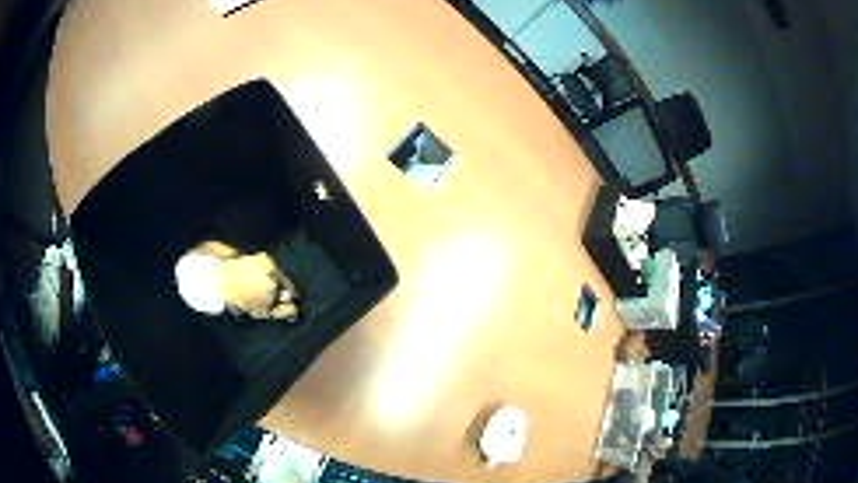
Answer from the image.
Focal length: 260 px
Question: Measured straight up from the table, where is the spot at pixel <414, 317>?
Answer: about 0.0 cm

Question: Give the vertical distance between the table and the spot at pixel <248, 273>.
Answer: about 11.5 cm

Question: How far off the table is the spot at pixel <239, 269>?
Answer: about 11.1 cm

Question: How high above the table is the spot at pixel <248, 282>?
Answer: about 11.3 cm

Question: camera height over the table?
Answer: about 54.7 cm

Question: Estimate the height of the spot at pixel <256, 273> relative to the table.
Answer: about 12.0 cm

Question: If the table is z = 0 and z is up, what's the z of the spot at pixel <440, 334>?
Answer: about 0.0 cm

